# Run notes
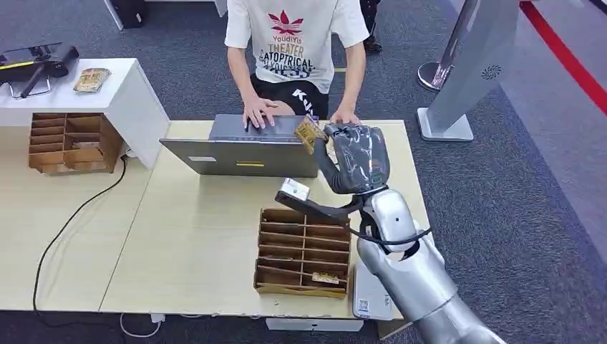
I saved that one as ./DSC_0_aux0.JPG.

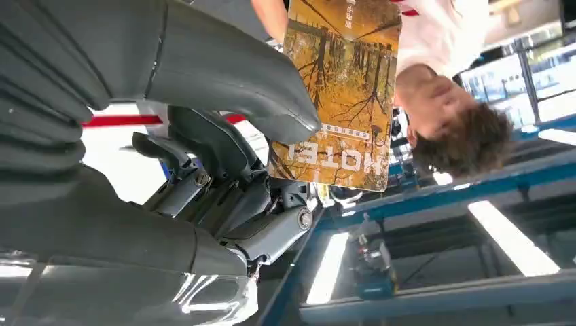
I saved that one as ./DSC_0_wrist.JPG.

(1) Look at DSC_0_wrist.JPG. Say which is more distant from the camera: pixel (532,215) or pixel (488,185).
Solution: Pixel (488,185)
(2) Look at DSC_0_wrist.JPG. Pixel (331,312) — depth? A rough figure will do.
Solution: Approx. 2.4 m
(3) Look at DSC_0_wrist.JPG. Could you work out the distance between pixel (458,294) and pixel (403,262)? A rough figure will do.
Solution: Approx. 1.3 m
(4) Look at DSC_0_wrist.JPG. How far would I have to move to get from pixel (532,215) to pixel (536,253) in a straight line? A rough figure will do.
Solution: Approx. 1.1 m
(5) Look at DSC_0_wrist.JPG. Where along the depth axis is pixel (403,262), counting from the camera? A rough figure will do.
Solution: Approx. 3.3 m
